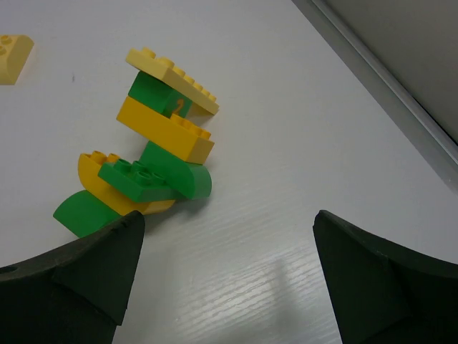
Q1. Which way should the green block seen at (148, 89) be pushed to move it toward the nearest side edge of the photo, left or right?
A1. Left

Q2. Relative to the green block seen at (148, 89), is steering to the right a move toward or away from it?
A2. Away from

